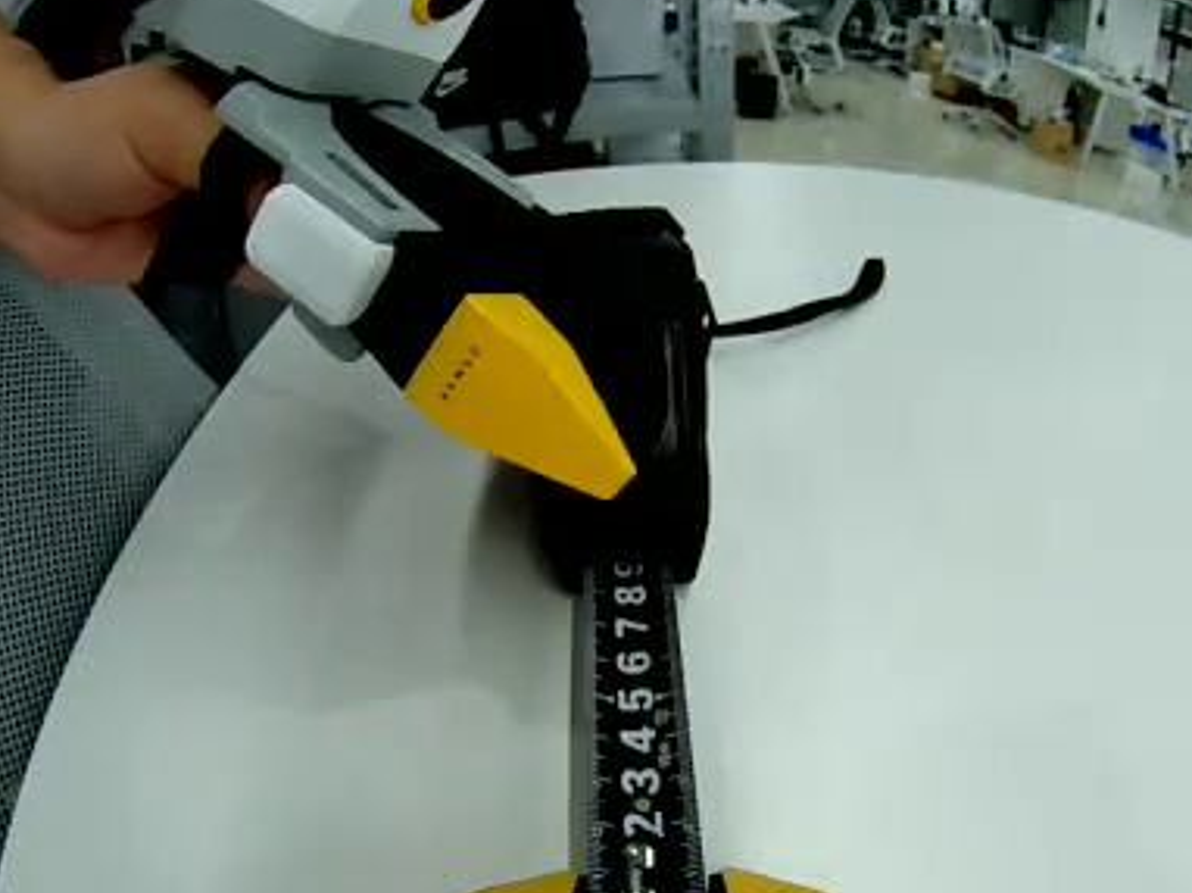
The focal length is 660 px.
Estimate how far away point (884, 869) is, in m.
0.130
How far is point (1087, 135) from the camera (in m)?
2.863
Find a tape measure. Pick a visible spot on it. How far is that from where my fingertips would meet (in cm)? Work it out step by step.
Where the fingertips would meet: pixel (672, 846), depth ≈ 12.5 cm
Tape measure: pixel (638, 788), depth ≈ 12.3 cm
Forward = object depth - fingertip depth = 12.3 - 12.5 = -0.2 cm
Right of the fingertips ≈ -0.7 cm
Down from the fingertips ≈ -1.4 cm
Total distance = sqrt(forward^2 + right^2 + down^2) = sqrt((-0.2)^2 + (-0.7)^2 + (-1.4)^2) = 1.6 cm
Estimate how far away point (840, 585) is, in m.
0.183
